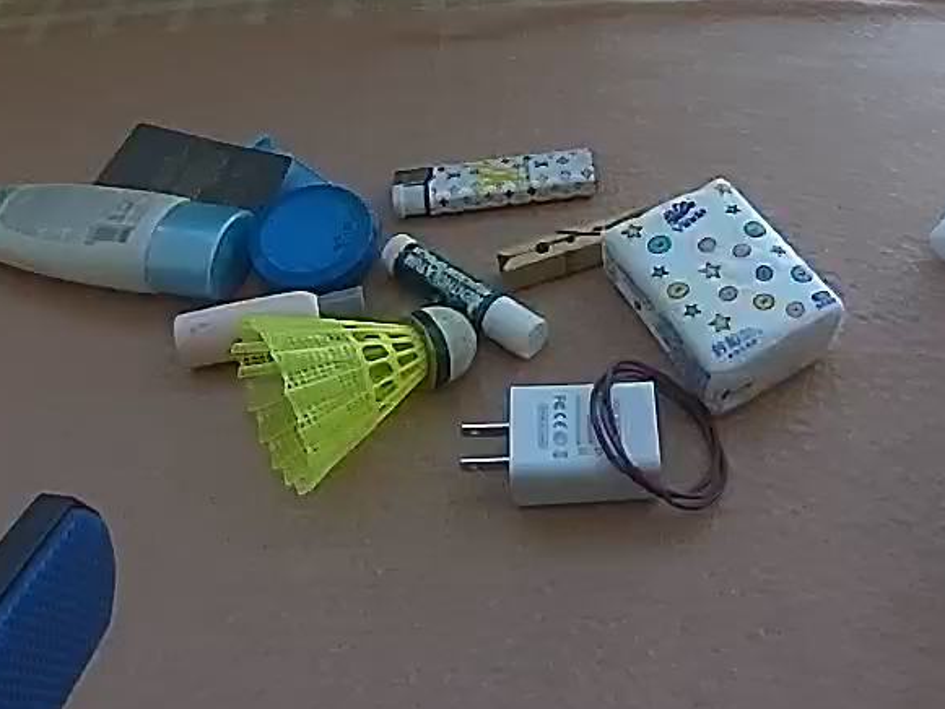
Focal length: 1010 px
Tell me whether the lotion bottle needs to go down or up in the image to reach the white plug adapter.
down
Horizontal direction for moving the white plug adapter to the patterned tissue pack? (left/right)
right
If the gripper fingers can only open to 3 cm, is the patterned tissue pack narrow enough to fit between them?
no
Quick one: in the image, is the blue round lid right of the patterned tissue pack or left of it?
left
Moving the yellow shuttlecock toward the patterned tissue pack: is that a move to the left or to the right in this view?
right
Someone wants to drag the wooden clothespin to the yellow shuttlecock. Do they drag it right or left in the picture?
left
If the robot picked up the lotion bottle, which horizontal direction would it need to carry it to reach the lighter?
right
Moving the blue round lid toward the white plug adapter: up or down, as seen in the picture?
down
